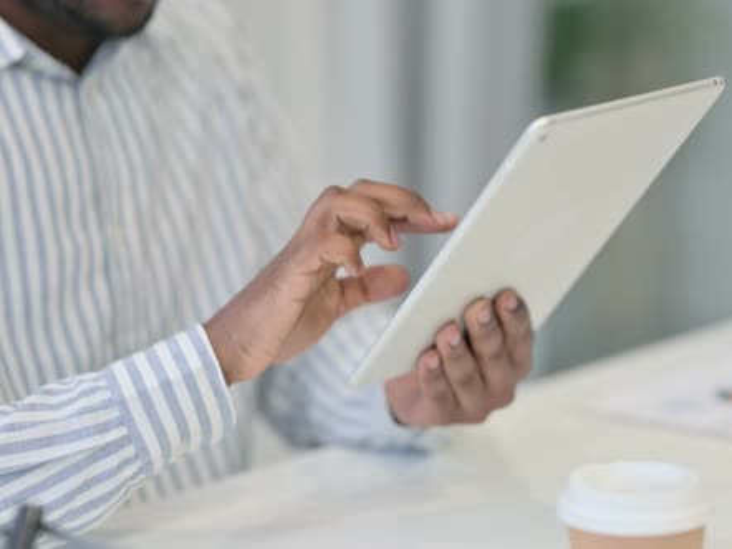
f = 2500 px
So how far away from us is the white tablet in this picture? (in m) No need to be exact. Approximately 1.6 meters.
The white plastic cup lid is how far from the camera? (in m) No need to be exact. Approximately 1.4 meters.
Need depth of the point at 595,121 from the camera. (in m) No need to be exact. Approximately 1.5 meters.
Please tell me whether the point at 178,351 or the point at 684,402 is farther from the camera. The point at 684,402.
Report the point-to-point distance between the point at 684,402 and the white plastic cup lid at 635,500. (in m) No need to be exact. Approximately 0.6 meters.
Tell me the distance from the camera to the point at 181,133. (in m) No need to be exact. Approximately 2.0 meters.
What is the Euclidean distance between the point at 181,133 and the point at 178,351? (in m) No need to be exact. Approximately 0.4 meters.
